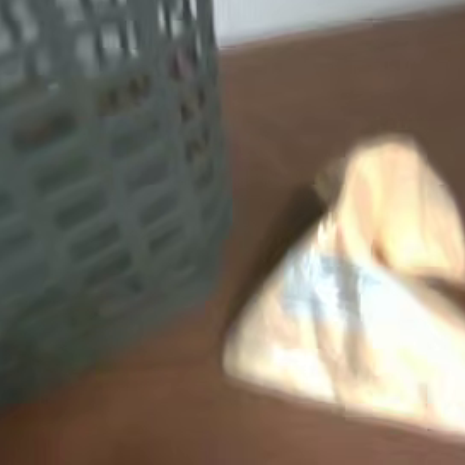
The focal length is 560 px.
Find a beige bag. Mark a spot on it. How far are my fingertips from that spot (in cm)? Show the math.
Where the fingertips would meet: at (202, 365), depth ≈ 9.5 cm
Beige bag: at (354, 341), depth ≈ 26.4 cm
Forward = object depth - fingertip depth = 26.4 - 9.5 = 16.9 cm
Right of the fingertips ≈ 7.2 cm
Down from the fingertips ≈ 5.1 cm
Straight-line distance = √(forward² + right² + down²) = √(16.9² + 7.2² + 5.1²) = 19.1 cm
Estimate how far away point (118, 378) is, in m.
0.32
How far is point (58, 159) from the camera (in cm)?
23.6
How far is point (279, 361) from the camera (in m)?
0.28
